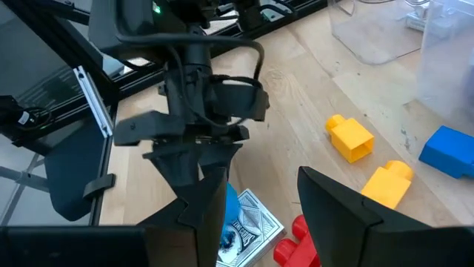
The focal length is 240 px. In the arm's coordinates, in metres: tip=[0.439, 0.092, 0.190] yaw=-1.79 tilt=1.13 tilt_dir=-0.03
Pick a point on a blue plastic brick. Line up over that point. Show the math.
Blue plastic brick: at (448, 149)
Going straight down, the gripper lands: below the picture
Error right in the picture ≈ 0.150 m
Error up in the picture ≈ 0.090 m
Picture right, in the arm's axes = (cos(yaw), sin(yaw)) = (cos(-1.79), sin(-1.79)) = (-0.217, -0.976)
Picture up, in the arm's axes = (-sin(yaw), cos(yaw)) = (0.976, -0.217)
Move = error right × picture right + error up × picture up = 0.150 × (-0.217, -0.976) + 0.090 × (0.976, -0.217) = (0.055, -0.166) m
Goal = tip + move = (0.439, 0.092) + (0.055, -0.166) = (0.494, -0.074) m
Length of the move = √(0.055² + (-0.166)²) = 0.175 m
Lined up before the move (within 0.02 m)? 0.175 ≥ 0.02, so no
